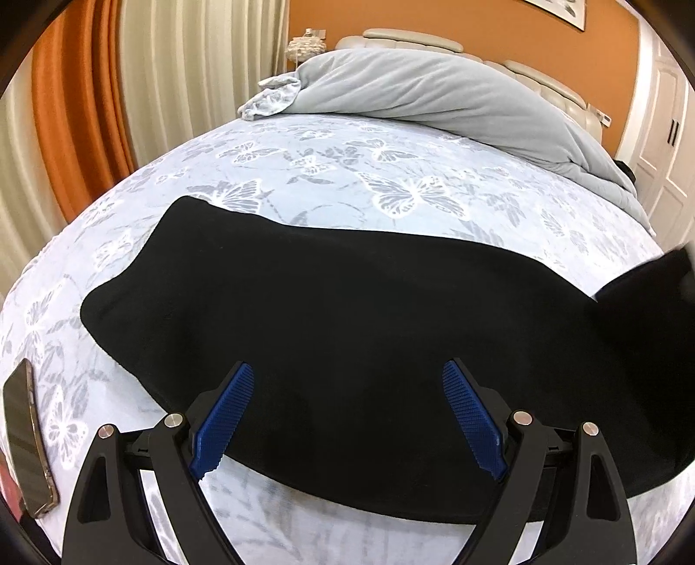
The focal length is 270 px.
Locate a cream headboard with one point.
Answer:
(413,39)

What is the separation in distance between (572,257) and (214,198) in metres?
0.512

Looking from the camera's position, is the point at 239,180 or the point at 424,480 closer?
the point at 424,480

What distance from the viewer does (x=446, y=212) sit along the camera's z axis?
1.060 ft

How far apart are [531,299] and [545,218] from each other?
0.295 m

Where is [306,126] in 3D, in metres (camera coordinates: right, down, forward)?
(-0.105, -0.409, 0.570)

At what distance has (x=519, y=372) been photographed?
0.504 feet

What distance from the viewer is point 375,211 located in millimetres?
305

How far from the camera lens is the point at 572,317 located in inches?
6.93

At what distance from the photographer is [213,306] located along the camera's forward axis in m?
0.166

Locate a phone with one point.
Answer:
[25, 440]

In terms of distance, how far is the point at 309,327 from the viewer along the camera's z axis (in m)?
0.162

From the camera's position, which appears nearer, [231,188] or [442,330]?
[442,330]

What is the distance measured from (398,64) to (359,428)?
853 mm

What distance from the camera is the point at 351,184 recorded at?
35.0cm

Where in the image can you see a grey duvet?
(434, 86)

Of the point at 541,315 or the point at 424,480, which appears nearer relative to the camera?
the point at 424,480

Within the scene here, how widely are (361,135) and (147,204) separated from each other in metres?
0.466

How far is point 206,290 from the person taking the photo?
0.171 metres

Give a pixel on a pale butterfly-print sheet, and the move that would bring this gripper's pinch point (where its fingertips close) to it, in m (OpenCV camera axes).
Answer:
(348,164), offset (-0.001, -0.240, 0.270)

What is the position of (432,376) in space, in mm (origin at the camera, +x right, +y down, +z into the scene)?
(49, 49, 148)

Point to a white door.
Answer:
[659,127]
